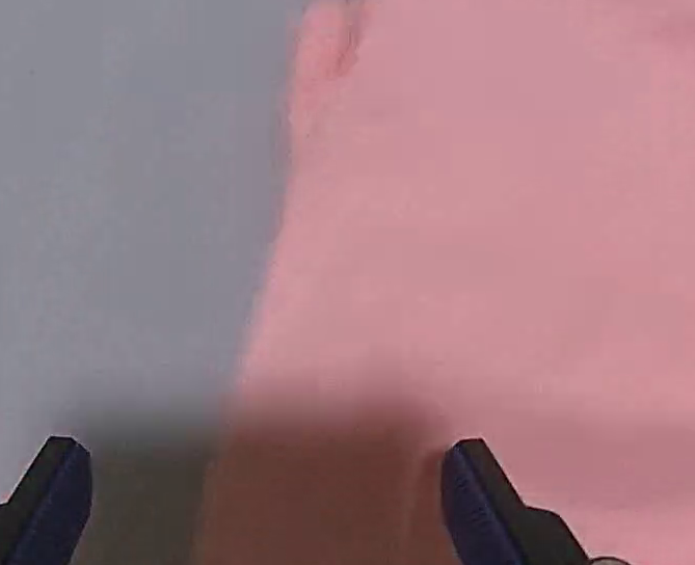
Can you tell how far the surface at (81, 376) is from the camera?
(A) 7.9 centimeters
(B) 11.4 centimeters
(B)

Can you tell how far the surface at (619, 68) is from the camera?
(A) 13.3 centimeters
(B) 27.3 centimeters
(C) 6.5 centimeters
(A)

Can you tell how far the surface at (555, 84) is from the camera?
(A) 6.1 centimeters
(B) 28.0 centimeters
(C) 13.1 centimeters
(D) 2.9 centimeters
(C)

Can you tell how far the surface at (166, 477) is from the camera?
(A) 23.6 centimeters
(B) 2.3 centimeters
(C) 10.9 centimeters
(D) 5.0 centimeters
(C)

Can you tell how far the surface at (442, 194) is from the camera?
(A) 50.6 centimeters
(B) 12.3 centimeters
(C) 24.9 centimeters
(B)

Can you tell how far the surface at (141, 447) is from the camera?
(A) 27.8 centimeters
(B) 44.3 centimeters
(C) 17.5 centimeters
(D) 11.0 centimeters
(D)

